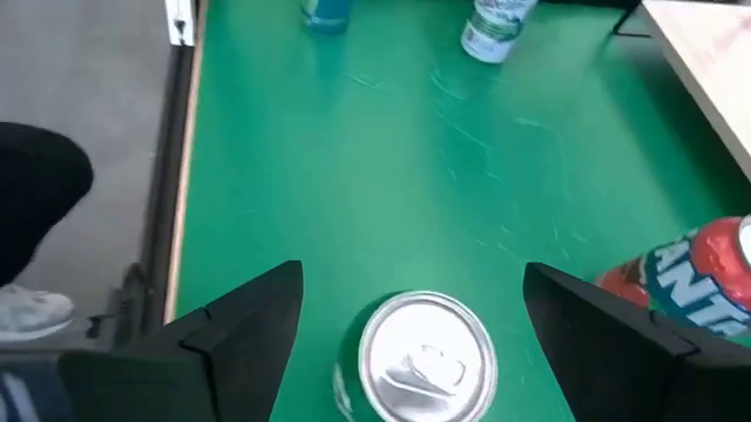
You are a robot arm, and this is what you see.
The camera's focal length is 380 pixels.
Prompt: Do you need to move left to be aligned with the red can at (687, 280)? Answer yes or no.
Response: No.

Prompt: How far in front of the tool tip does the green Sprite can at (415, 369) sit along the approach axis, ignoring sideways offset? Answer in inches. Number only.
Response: 1.2

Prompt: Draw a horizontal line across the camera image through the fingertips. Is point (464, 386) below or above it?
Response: Below.

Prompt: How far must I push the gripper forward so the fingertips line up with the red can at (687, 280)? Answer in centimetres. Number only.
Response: 9.7

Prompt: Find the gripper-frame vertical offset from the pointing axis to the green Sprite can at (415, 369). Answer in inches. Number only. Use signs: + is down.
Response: 2.5

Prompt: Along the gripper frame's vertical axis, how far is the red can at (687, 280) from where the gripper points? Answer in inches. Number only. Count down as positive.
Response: 2.4

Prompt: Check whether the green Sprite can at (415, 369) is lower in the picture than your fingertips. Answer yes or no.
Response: Yes.

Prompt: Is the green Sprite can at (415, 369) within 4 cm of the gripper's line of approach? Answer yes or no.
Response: No.

